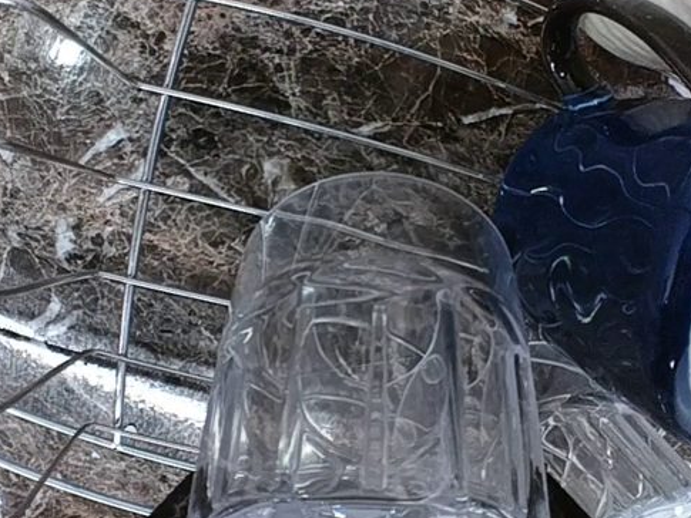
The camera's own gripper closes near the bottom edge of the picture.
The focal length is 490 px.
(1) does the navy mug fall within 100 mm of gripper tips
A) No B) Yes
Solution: B)
